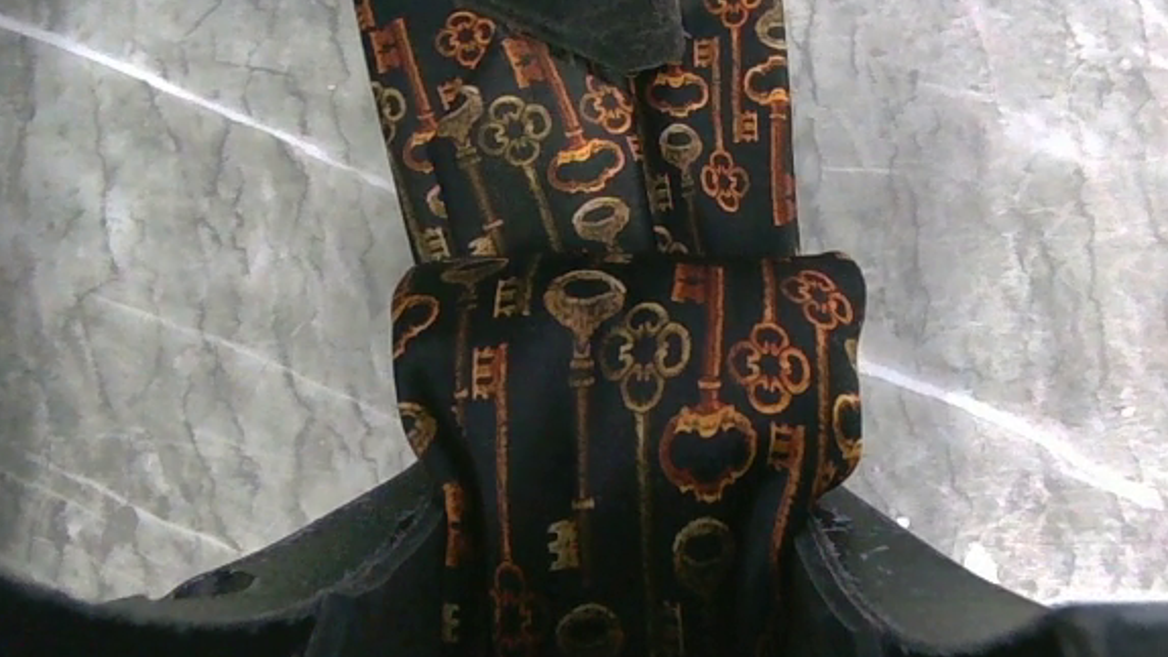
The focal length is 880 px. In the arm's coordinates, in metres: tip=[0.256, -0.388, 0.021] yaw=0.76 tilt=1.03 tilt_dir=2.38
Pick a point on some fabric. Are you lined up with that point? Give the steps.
Fabric: at (623, 336)
Where the gripper would land if lowered straight down: (637, 429)
Gap right in the image ≈ 0.003 m
Gap up in the image ≈ 0.011 m
Image right, in the arm's axes = (cos(yaw), sin(yaw)) = (cos(0.76), sin(0.76)) = (0.725, 0.689)
Image up, in the arm's axes = (-sin(yaw), cos(yaw)) = (-0.689, 0.725)
Move = gap right × image right + gap up × image up = 0.003 × (0.725, 0.689) + 0.011 × (-0.689, 0.725) = (-0.005, 0.010) m
Target = tip + move = (0.256, -0.388) + (-0.005, 0.010) = (0.251, -0.378) m
Length of the move = √((-0.005)² + 0.010²) = 0.011 m
Lined up (within 0.02 m)? 0.011 < 0.02, so yes
